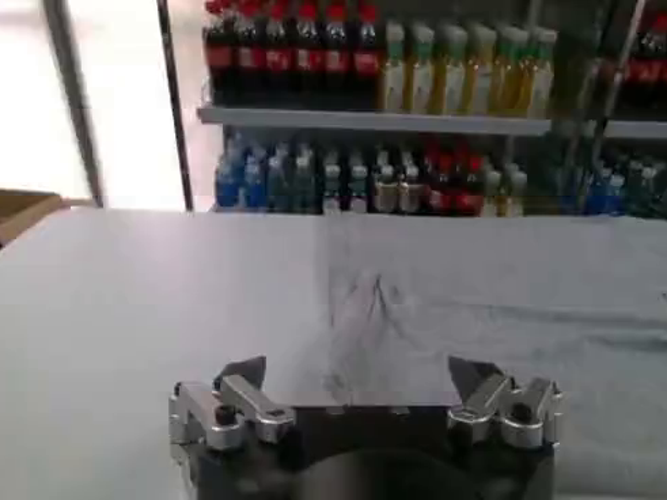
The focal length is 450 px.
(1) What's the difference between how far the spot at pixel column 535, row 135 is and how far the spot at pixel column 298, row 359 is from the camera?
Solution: The extra depth of the spot at pixel column 535, row 135 over the spot at pixel column 298, row 359 is 88.0 cm.
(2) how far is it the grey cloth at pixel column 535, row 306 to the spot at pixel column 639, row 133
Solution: The distance from the grey cloth at pixel column 535, row 306 to the spot at pixel column 639, row 133 is 107.2 cm.
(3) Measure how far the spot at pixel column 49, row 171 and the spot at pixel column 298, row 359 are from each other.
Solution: The direct distance between the spot at pixel column 49, row 171 and the spot at pixel column 298, row 359 works out to 207.7 cm.
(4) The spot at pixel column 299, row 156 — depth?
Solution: From the look of it, the spot at pixel column 299, row 156 is 125.5 cm from the camera.
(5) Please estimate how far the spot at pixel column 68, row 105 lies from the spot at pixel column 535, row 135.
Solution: From the spot at pixel column 68, row 105 to the spot at pixel column 535, row 135 it is 168.3 cm.
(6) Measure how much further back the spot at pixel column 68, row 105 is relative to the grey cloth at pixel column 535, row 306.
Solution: The depth of the spot at pixel column 68, row 105 minus the depth of the grey cloth at pixel column 535, row 306 comes out to 142.1 cm.
